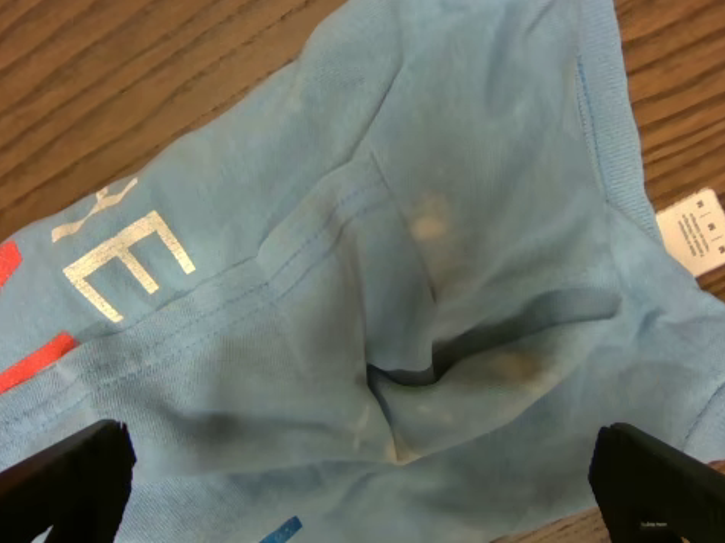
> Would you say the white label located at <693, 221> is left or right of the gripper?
Right.
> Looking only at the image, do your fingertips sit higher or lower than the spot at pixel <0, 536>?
Higher.
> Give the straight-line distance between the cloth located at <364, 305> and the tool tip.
About 6.5cm.
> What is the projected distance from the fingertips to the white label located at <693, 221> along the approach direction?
About 9.0cm.
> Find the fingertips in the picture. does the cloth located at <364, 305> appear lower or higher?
Higher.
